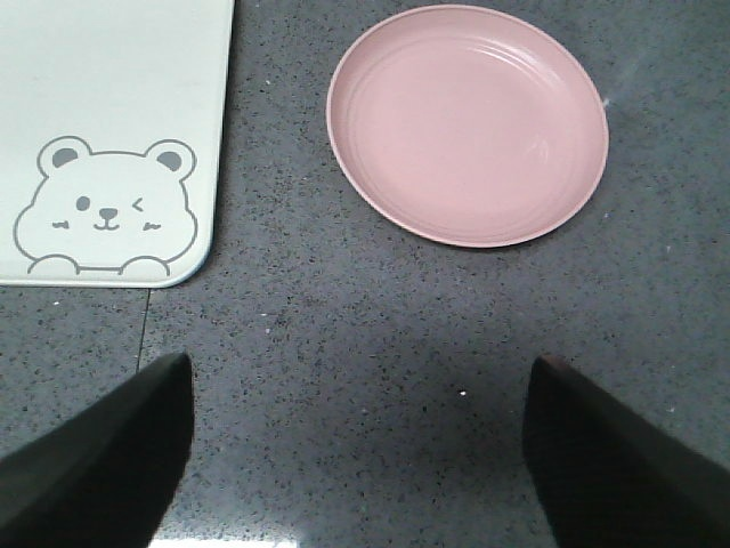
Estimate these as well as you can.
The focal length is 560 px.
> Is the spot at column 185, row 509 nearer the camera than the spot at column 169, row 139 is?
yes
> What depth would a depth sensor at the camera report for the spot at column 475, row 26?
about 17.3 inches
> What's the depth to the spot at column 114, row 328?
about 14.1 inches
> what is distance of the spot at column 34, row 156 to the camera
about 15.4 inches
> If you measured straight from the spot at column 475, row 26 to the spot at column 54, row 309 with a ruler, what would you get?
about 14.2 inches
